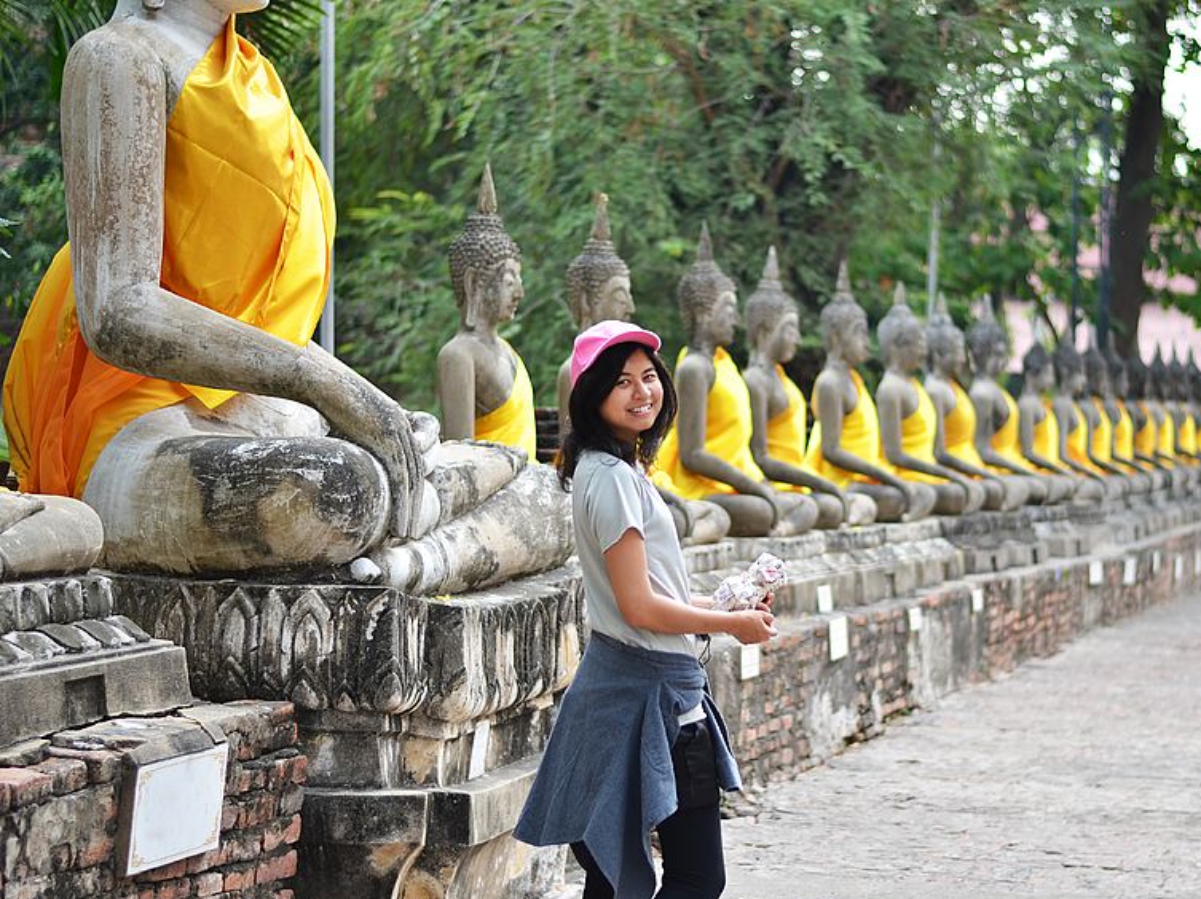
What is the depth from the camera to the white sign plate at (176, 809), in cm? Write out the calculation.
Edge pixels: (226, 743), (127, 876)
Physical size across the view ≈ 28.5 cm
Size in pixels = √((226 − 127)² + (876 − 743)²) = 166 px
Focal length ≈ 2170 px
Distance from the camera = focal length × physical size ÷ size in pixels = 2170 × 28.5 ÷ 166 = 372.6 cm
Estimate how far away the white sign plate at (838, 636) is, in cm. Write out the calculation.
Edge pixels: (837, 617), (839, 660)
Physical size across the view ≈ 16.7 cm
Size in pixels = √((839 − 837)² + (660 − 617)²) = 43 px
Distance from the camera = focal length × physical size ÷ size in pixels = 2170 × 16.7 ÷ 43 = 842.8 cm
